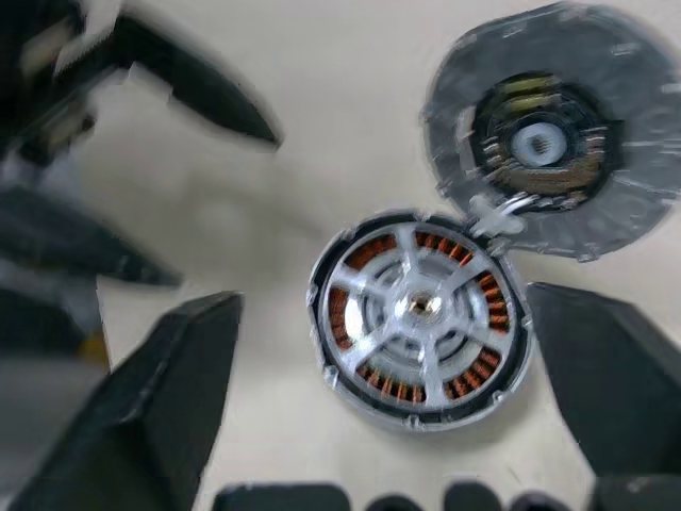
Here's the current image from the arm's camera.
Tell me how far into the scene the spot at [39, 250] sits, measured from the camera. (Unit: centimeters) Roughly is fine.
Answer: 13 cm
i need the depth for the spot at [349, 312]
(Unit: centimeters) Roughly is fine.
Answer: 18 cm
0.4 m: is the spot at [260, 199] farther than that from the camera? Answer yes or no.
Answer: no
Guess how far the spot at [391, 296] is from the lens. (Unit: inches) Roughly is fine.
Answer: 7 in
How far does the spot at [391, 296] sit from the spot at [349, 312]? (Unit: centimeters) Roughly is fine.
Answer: 2 cm
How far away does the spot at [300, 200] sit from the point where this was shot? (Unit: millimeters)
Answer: 223 mm
